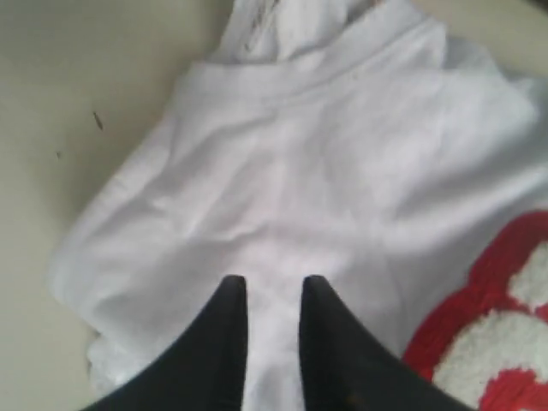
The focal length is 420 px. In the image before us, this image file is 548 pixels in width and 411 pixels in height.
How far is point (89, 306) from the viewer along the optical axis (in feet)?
0.68

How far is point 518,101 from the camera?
189mm

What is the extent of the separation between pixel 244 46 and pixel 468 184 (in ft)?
0.44

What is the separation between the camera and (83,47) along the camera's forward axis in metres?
0.26

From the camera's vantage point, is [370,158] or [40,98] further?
[40,98]

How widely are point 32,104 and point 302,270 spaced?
0.630 ft

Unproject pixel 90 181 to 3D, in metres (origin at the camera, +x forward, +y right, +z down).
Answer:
(0.238, -0.102, -0.004)

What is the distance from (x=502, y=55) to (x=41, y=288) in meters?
0.26

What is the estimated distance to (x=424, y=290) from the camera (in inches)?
7.22

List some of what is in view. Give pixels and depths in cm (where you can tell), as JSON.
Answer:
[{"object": "white T-shirt", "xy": [300, 163], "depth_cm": 20.9}, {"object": "red-outlined fuzzy lettering", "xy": [501, 335]}]

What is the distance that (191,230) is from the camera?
21.2cm

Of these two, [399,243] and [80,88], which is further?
[80,88]

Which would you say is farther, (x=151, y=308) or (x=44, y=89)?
(x=44, y=89)

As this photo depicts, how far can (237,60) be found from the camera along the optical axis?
0.23m

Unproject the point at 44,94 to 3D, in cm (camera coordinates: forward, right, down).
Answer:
(25.7, -13.8, -5.7)

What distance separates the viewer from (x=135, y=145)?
0.772 feet

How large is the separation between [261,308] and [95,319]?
0.08m

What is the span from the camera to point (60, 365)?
222 millimetres
